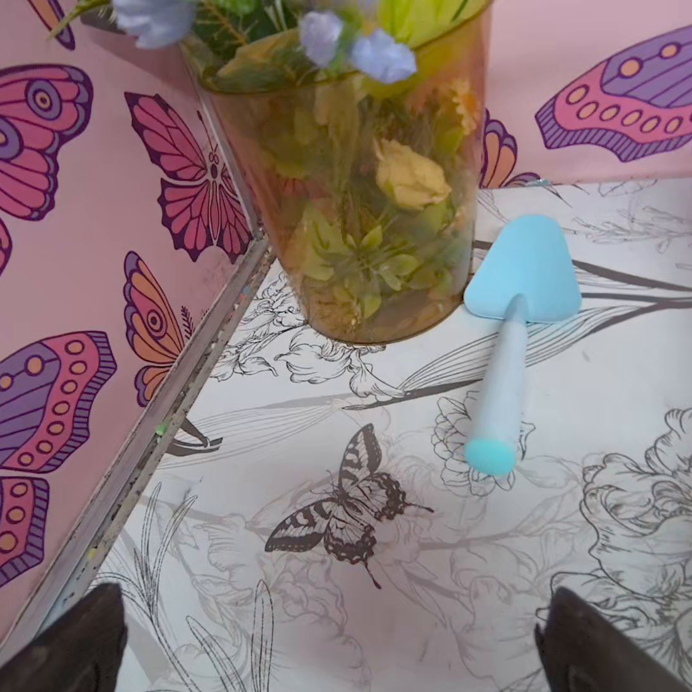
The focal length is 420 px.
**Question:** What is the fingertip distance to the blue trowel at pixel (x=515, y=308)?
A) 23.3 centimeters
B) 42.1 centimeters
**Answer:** A

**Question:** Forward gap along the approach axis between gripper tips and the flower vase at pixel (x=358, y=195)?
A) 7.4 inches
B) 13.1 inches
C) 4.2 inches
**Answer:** A

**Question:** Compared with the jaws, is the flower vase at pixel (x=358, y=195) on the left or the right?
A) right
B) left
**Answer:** A

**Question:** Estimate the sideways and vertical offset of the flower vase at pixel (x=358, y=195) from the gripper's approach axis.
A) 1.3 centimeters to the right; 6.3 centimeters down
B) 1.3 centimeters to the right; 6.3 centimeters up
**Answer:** B

